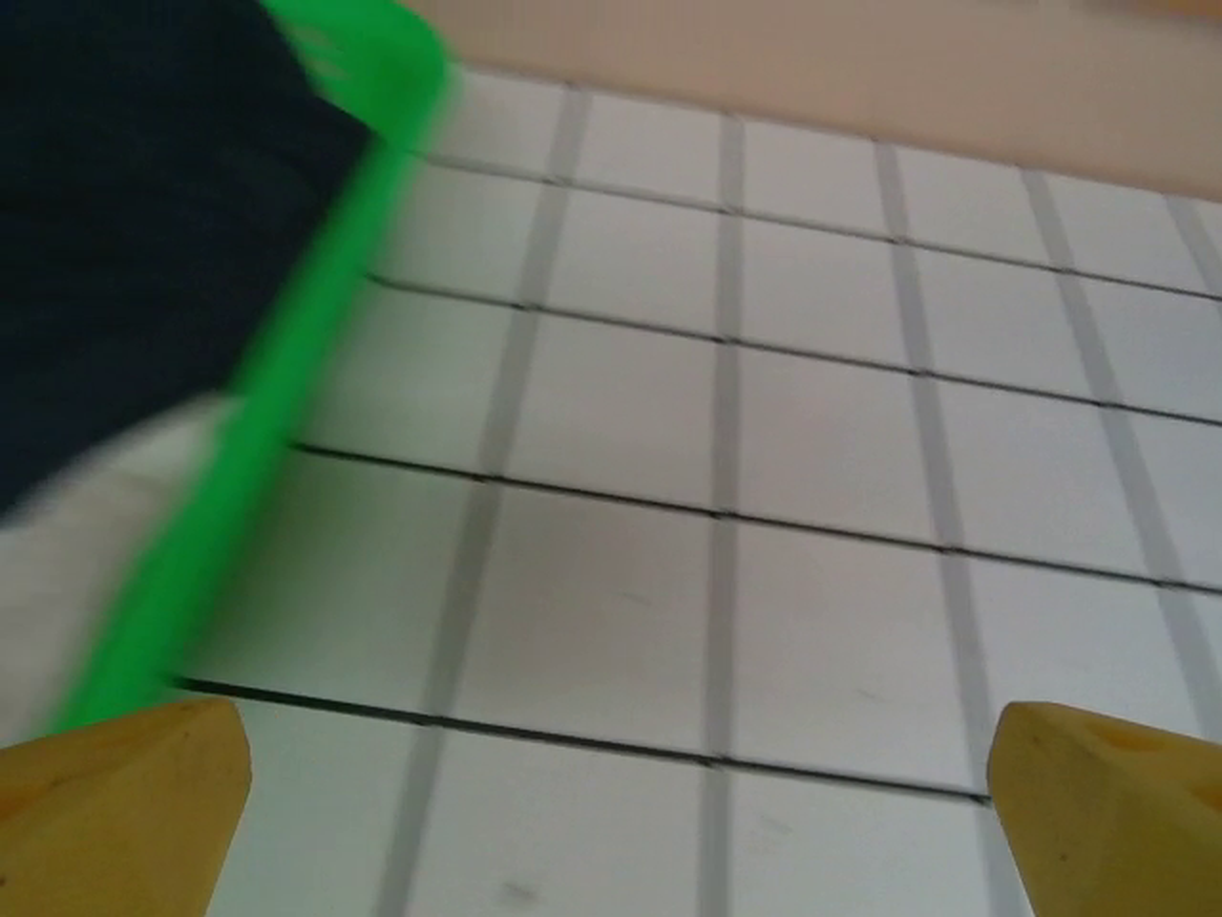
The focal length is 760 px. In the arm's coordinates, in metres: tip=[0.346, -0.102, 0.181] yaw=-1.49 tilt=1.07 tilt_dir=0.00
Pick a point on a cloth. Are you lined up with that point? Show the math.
Cloth: at (176, 161)
Going straight down, the gripper lands at: (530, 881)
Gap right in the picture ≈ -0.165 m
Gap up in the picture ≈ 0.248 m
Picture right, in the arm's axes = (cos(yaw), sin(yaw)) = (cos(-1.49), sin(-1.49)) = (0.081, -0.997)
Picture up, in the arm's axes = (-sin(yaw), cos(yaw)) = (0.997, 0.081)
Move = gap right * picture right + gap up * picture up = -0.165 * (0.081, -0.997) + 0.248 * (0.997, 0.081) = (0.234, 0.185) m
New position = tip + move = (0.346, -0.102) + (0.234, 0.185) = (0.580, 0.083) m
Distance to move = sqrt(0.234^2 + 0.185^2) = 0.298 m
Lined up (within 0.02 m)? 0.298 >= 0.02, so no
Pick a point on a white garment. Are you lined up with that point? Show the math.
White garment: at (73, 539)
Going straight down, the gripper lands at: (530, 881)
Gap right in the picture ≈ -0.138 m
Gap up in the picture ≈ 0.075 m
Picture right, in the arm's axes = (cos(yaw), sin(yaw)) = (cos(-1.49), sin(-1.49)) = (0.081, -0.997)
Picture up, in the arm's axes = (-sin(yaw), cos(yaw)) = (0.997, 0.081)
Move = gap right * picture right + gap up * picture up = -0.138 * (0.081, -0.997) + 0.075 * (0.997, 0.081) = (0.064, 0.144) m
New position = tip + move = (0.346, -0.102) + (0.064, 0.144) = (0.410, 0.042) m
Distance to move = sqrt(0.064^2 + 0.144^2) = 0.158 m
Lined up (within 0.02 m)? 0.158 >= 0.02, so no
